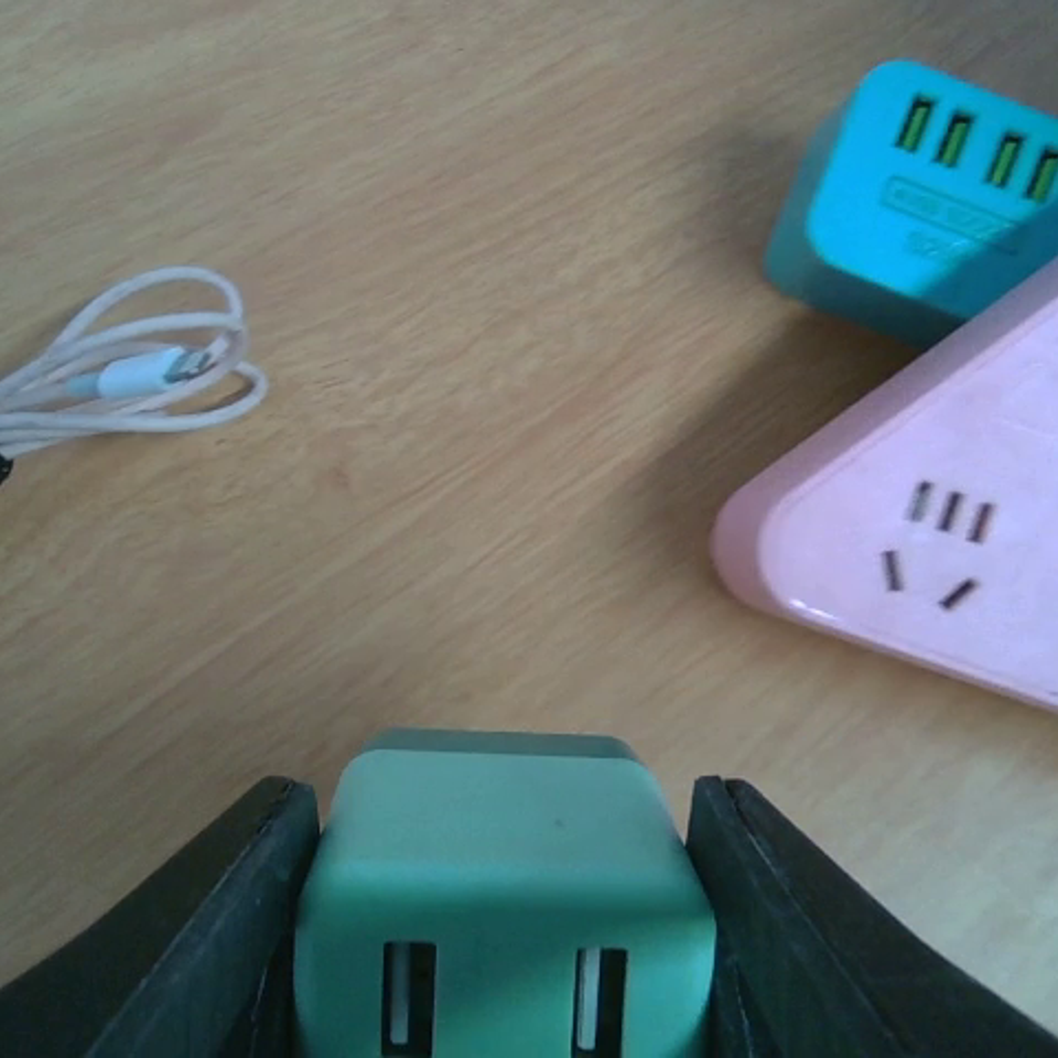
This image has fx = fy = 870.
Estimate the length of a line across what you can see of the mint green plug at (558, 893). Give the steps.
Physical size: about 3.2 cm
Endpoints: (303, 893), (704, 893)
Size in pixels = 704 - 303 = 401 px
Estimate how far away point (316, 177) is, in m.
0.216
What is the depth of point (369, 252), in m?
0.210
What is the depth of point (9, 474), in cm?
17.9
